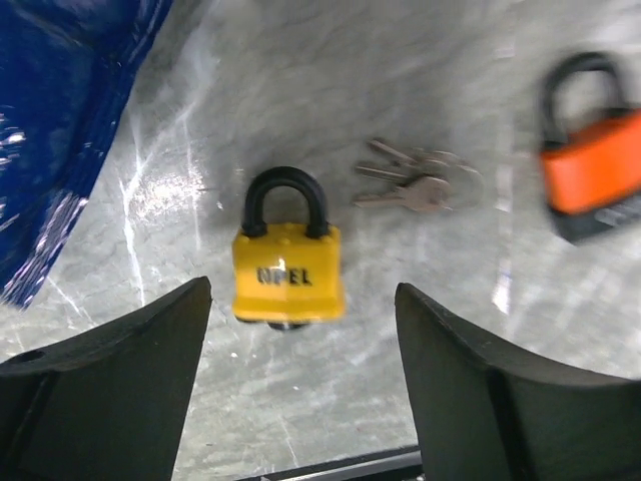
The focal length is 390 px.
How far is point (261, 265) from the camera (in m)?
0.158
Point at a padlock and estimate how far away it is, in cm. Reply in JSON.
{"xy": [591, 164], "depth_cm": 15.0}
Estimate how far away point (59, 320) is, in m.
0.196
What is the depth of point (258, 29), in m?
0.138
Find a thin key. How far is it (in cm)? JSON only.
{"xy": [426, 194], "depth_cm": 17.3}
